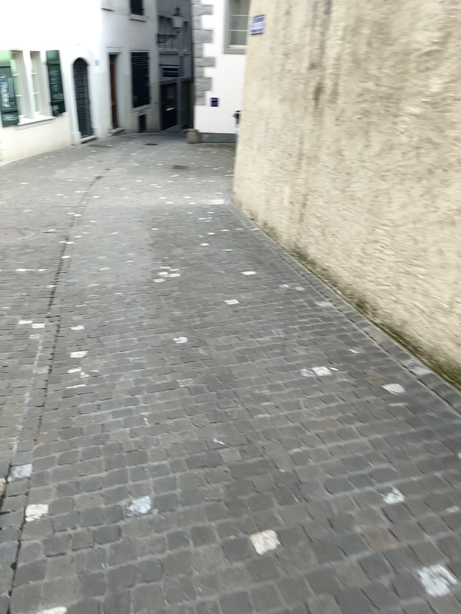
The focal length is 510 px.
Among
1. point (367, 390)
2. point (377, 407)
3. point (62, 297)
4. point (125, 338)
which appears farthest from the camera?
point (62, 297)

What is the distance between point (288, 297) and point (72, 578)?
306 centimetres

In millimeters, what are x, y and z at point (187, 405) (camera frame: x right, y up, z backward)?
(-232, -578, -2801)

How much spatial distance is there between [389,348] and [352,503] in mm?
1625

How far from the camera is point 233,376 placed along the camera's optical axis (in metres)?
3.11

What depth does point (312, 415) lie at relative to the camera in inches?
105

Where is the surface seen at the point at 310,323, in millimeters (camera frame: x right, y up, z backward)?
(611, -179, -3883)

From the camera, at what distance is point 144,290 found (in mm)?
4668

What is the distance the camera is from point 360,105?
13.2ft

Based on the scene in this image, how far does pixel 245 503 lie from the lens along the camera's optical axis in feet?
6.76

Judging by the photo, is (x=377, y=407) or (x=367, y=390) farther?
(x=367, y=390)

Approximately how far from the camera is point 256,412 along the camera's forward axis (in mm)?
2713

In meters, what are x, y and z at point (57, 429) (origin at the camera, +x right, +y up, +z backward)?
(-0.88, -0.66, -2.61)

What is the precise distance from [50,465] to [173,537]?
752 millimetres

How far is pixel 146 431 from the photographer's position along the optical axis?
8.41 feet

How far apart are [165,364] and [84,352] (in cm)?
62

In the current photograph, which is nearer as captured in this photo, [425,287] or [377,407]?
[377,407]

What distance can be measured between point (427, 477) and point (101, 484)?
4.60ft

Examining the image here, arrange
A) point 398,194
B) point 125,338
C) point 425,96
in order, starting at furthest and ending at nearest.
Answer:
point 125,338
point 398,194
point 425,96

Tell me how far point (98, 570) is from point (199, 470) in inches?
24.6

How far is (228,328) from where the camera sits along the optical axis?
3826 millimetres

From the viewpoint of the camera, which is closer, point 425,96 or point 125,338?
point 425,96

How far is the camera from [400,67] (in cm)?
338
